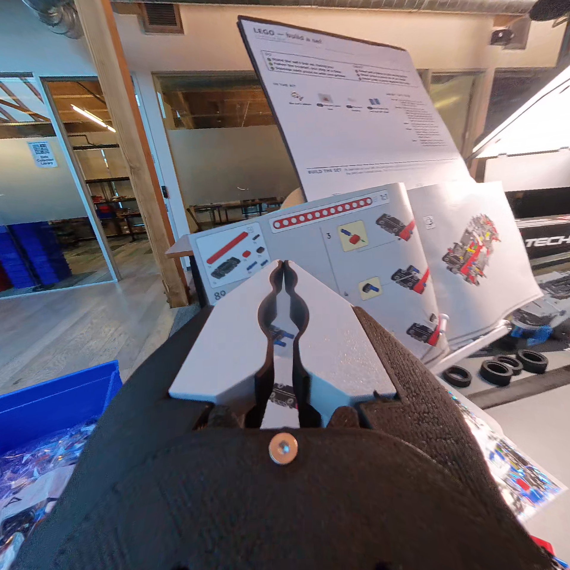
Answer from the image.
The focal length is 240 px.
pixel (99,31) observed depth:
1644 millimetres
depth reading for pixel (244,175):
3418 millimetres
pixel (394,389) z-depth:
66 millimetres
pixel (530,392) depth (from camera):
403 millimetres
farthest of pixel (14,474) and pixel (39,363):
pixel (39,363)
